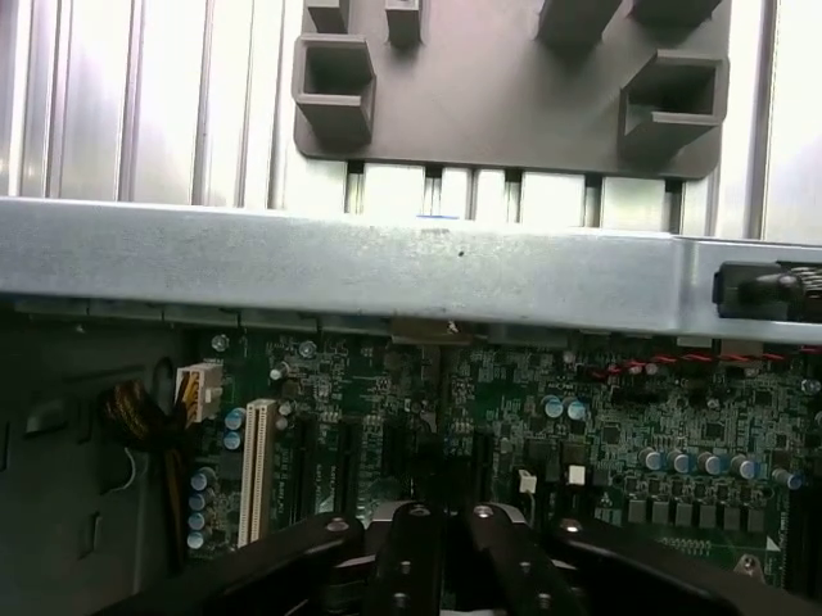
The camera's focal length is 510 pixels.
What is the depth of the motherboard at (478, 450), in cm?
23.4
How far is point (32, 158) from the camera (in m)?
0.27
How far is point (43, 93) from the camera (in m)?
0.27
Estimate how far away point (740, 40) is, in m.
0.25
